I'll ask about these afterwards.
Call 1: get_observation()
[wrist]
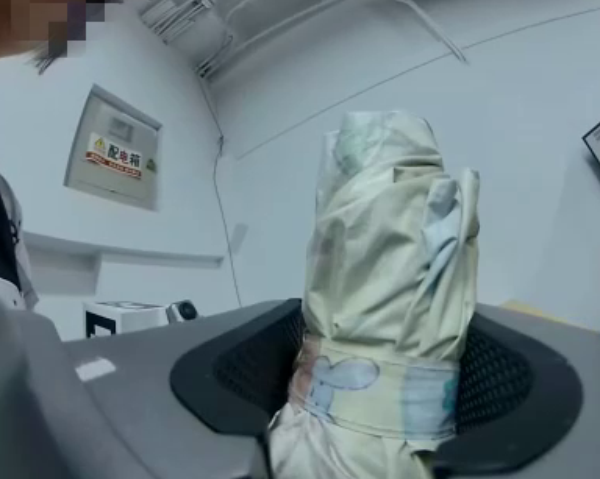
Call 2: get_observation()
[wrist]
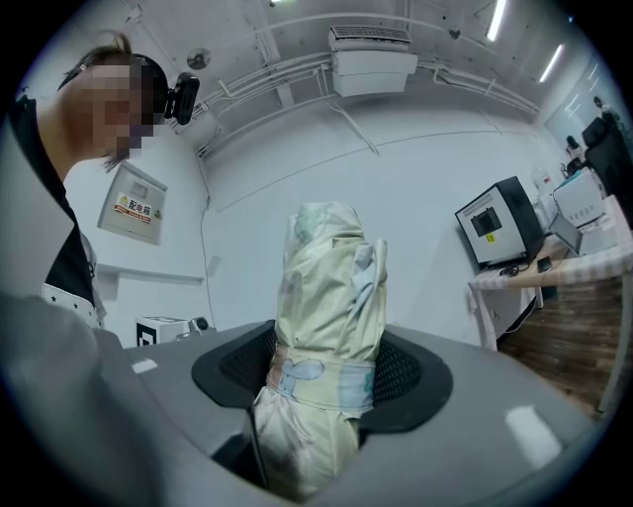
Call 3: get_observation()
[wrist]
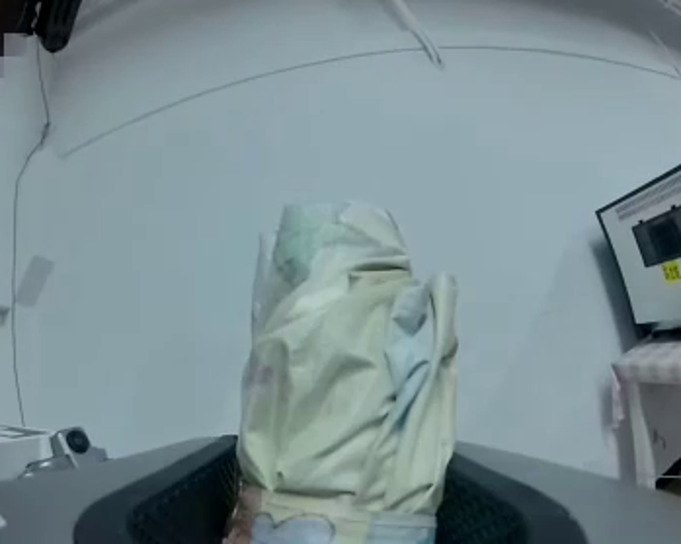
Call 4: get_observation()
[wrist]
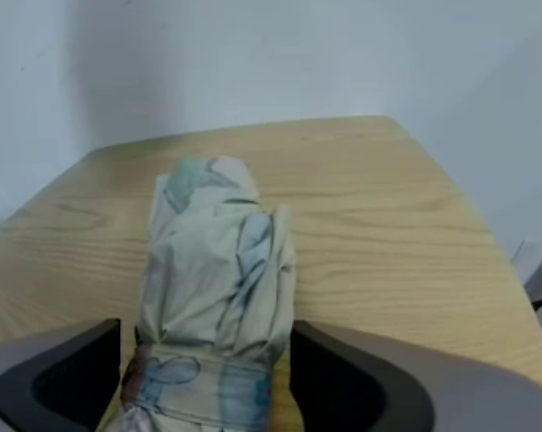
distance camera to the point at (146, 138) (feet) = 1.3
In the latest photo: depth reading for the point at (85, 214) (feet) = 0.7
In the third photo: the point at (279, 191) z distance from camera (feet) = 2.9
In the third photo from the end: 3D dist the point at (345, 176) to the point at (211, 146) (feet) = 5.4
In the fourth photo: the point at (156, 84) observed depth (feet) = 1.1
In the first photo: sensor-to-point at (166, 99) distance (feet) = 4.4
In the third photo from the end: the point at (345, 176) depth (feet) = 3.8
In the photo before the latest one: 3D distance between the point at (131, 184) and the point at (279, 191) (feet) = 1.8
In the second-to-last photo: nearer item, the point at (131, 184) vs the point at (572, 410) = point at (572, 410)
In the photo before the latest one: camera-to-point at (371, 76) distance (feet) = 3.4
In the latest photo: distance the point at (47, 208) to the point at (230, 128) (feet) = 1.1
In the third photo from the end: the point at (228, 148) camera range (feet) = 4.8
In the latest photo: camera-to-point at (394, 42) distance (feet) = 0.9
